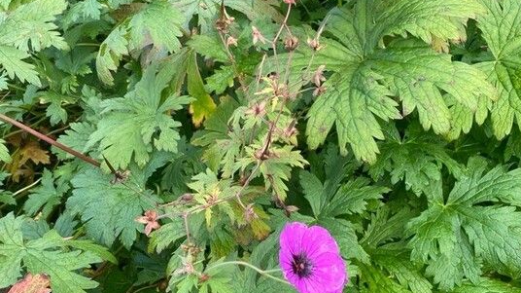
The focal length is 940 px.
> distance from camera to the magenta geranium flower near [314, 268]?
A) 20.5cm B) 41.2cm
B
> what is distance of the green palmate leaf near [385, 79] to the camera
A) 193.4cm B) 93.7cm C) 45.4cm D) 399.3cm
C
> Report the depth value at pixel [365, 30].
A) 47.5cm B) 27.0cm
A
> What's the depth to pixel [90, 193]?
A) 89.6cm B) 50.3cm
B
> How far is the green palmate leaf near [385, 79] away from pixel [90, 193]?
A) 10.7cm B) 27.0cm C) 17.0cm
C
